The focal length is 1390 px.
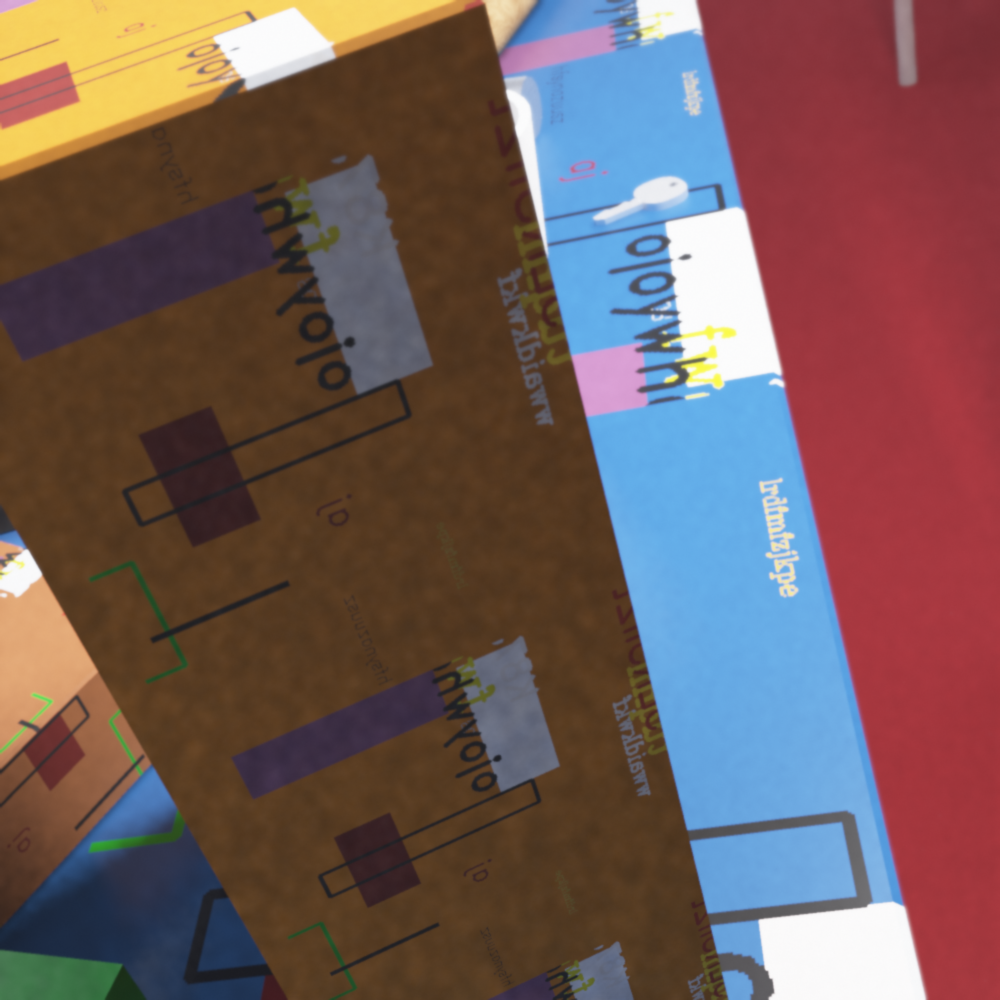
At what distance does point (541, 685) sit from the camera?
16.0 cm

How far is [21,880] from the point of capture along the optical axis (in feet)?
1.090

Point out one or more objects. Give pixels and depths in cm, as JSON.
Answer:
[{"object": "key", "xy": [648, 199], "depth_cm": 54.2}]

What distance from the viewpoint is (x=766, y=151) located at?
227.8 centimetres

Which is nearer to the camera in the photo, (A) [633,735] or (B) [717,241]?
(A) [633,735]

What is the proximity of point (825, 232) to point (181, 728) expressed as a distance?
199.3 cm

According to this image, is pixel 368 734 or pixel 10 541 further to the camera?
pixel 10 541

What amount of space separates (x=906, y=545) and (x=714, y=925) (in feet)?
4.093

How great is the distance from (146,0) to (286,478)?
0.168 ft

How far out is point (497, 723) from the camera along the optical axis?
0.526ft

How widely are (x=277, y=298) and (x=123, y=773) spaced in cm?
25.8

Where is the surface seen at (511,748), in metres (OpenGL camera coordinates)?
(0.001, -0.029, -0.163)

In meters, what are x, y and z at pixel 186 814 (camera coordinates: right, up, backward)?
(-0.034, -0.034, -0.151)

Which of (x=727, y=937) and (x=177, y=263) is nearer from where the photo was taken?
(x=177, y=263)

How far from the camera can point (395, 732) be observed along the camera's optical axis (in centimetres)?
15.6

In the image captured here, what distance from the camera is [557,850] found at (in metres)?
0.175

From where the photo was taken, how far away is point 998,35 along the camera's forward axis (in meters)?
2.417

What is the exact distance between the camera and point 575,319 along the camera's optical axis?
0.490 m
